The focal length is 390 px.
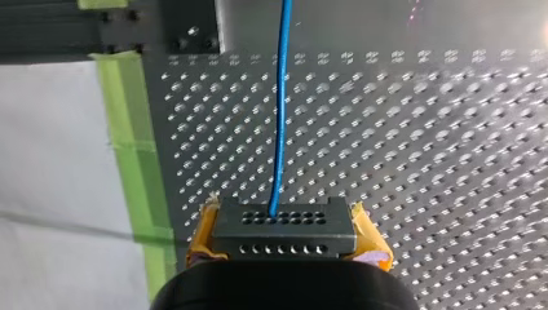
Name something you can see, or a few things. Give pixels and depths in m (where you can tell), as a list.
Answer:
- blue cable [279, 110]
- dark connector [284, 218]: 0.118 m
- perforated table [419, 141]: 0.335 m

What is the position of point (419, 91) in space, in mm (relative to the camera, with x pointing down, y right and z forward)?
(-62, 118, 321)

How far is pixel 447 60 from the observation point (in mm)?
307

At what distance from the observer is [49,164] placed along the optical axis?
45.0 centimetres

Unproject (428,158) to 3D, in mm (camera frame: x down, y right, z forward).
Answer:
(-7, 133, 339)

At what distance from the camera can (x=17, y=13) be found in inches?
15.48

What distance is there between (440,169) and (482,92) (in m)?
0.072

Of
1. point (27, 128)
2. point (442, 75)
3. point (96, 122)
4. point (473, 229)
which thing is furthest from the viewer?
point (27, 128)

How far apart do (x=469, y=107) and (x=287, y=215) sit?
0.839 feet

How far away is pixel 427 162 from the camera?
34.0 centimetres

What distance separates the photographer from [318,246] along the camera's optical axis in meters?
0.112

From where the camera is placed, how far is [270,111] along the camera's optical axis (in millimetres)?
358

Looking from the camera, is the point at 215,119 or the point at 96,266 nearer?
the point at 215,119

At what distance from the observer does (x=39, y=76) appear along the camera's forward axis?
410 millimetres

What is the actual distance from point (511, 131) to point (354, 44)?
0.471ft

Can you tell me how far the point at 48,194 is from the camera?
46.8cm

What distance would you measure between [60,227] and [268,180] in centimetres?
28.5

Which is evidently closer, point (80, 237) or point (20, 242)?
point (80, 237)
